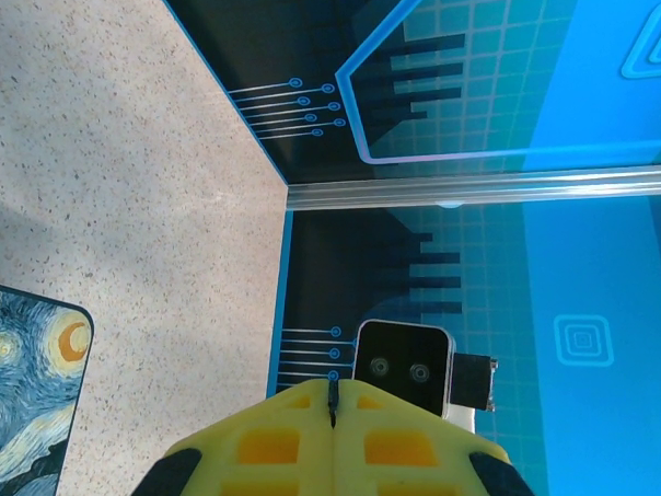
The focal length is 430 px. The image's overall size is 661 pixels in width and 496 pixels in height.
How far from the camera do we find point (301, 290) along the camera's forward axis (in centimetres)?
77.5

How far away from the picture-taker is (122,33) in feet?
1.186

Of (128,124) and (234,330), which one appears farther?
(234,330)

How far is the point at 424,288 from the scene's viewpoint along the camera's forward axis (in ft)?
2.381

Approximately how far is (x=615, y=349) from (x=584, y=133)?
32.4 cm

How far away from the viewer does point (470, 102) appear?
57.7 cm

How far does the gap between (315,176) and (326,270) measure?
17.3cm

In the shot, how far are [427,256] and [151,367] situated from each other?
0.495 meters

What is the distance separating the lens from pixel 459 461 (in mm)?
60

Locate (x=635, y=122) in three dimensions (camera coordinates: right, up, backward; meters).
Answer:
(0.429, 0.177, -0.595)

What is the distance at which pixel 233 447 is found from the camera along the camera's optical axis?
65mm

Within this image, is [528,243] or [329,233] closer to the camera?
[528,243]

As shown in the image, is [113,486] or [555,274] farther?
[555,274]

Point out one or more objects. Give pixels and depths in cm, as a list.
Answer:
- box (18,391): 18.5 cm
- key (333,400): 8.0 cm

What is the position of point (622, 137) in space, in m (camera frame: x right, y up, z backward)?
(0.432, 0.164, -0.627)

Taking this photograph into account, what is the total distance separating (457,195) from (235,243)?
0.406 m

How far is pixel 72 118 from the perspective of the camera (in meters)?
0.309

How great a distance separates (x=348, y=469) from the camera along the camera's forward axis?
0.193ft
